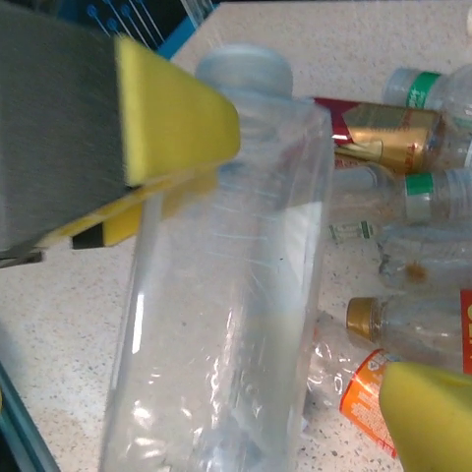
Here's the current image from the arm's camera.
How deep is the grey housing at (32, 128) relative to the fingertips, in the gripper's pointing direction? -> The fingertips would come level with the grey housing at (32, 128) after a forward move of 2.4 cm.
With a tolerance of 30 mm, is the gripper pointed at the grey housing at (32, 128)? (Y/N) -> N
